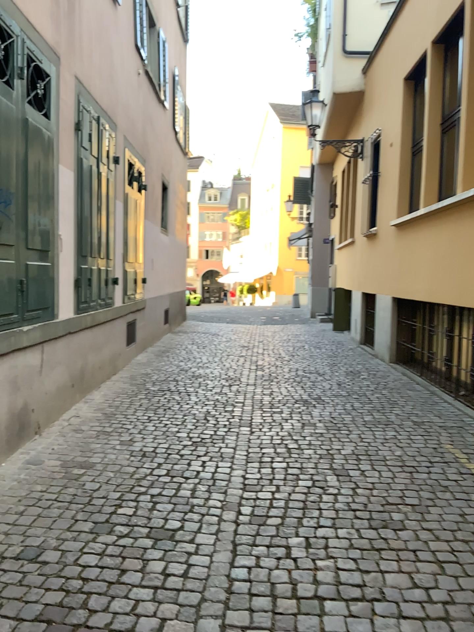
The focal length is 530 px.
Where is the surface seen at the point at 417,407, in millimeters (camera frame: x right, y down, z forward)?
(1698, 921, 4961)

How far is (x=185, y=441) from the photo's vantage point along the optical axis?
4090mm

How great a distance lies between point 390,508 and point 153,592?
1.44m

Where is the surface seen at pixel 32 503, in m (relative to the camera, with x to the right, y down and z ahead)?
(-1.15, 1.10, 2.98)

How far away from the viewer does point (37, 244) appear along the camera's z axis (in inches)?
158

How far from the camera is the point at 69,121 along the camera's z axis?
478 centimetres

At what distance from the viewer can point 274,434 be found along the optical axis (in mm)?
4297

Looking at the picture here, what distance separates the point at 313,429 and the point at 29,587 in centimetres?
268

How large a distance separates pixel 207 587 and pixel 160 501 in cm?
89

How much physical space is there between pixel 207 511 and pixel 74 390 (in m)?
2.38

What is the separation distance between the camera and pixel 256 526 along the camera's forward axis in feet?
9.16

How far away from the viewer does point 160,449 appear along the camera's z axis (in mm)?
3912

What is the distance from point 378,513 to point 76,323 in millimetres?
3203

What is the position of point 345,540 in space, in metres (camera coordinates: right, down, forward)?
(0.54, 1.15, 2.62)

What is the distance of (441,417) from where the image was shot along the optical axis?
15.4ft

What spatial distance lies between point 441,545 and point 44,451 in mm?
2661

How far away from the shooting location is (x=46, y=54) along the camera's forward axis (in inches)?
166

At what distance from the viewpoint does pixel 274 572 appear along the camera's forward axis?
7.69ft
